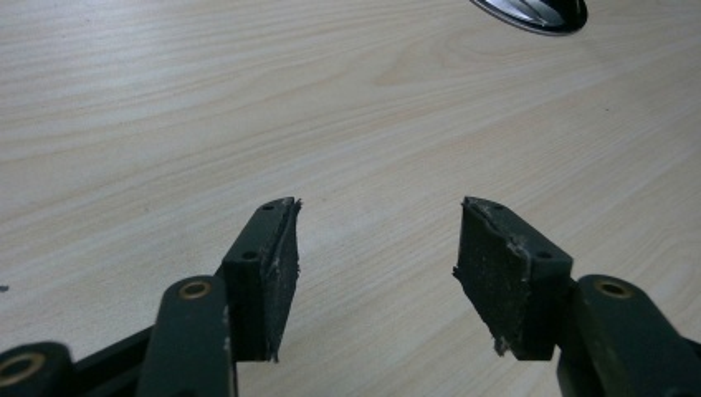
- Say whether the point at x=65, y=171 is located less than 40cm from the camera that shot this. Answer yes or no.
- Yes
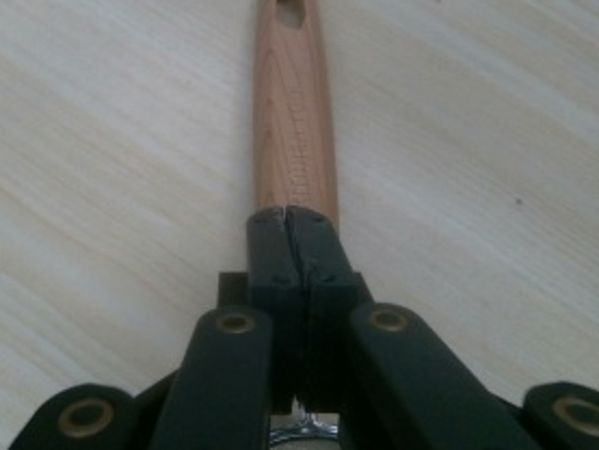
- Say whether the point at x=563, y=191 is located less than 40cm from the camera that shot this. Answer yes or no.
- Yes
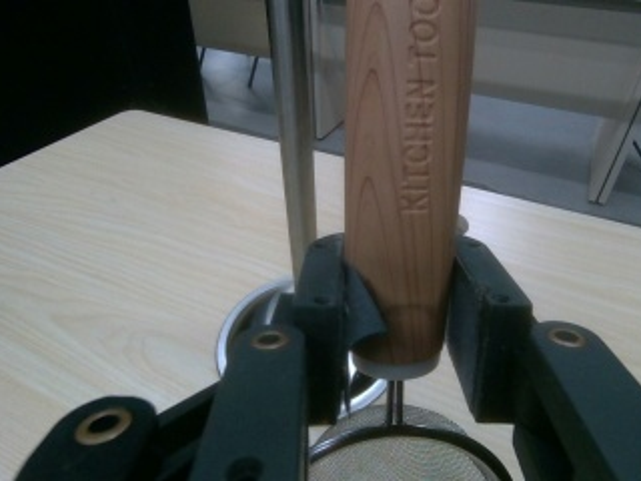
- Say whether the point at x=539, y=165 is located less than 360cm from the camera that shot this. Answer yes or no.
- Yes
